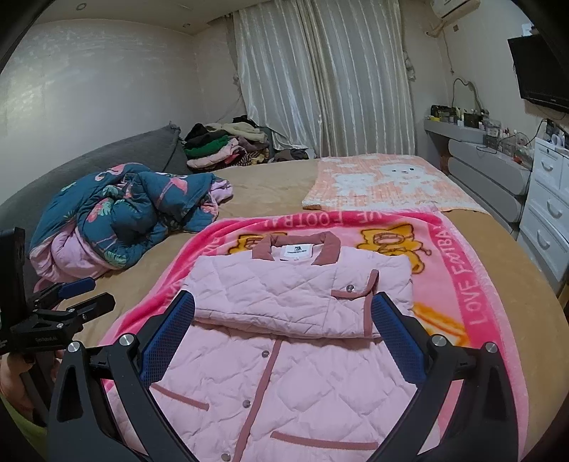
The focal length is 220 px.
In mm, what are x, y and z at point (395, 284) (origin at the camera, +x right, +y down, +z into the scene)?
(213, 97, 364)

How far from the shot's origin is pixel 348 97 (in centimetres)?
213.1

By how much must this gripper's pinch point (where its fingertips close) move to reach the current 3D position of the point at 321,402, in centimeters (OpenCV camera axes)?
(5.3, 20.2, 10.8)

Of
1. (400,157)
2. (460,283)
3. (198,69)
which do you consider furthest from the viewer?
(198,69)

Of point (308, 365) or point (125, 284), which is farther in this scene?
point (125, 284)

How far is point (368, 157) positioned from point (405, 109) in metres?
1.363

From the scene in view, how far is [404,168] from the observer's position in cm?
112.7

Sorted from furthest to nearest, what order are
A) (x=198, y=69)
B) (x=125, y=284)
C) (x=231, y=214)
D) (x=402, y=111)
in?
(x=198, y=69)
(x=402, y=111)
(x=231, y=214)
(x=125, y=284)

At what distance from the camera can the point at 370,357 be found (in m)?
0.283

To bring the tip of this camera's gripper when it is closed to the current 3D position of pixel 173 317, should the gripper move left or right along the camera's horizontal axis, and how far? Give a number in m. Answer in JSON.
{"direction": "left", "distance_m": 0.052}

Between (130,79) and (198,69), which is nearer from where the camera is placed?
(130,79)

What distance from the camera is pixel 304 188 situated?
1.094m

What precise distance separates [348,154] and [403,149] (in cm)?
72.6

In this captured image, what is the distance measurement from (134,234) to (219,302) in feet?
2.286

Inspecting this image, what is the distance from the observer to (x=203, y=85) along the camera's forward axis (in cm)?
244.6

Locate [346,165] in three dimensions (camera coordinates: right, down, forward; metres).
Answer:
(0.417, -0.445, 1.350)

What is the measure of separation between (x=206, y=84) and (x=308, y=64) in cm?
146.2

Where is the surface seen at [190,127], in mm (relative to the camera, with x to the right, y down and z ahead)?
(-1172, -1351, 2363)

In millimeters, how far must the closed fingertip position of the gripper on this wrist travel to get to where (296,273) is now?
297

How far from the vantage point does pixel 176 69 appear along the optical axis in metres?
1.954

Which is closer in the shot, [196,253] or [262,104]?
[196,253]

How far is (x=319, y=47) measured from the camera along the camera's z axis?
183.3 cm

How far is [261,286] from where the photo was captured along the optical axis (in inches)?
16.22

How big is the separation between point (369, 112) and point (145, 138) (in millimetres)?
2466

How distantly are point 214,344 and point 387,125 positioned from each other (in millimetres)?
2789

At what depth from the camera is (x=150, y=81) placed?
1.628 meters

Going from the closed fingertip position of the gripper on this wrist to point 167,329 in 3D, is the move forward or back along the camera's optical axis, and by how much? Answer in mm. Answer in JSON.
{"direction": "back", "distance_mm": 49}
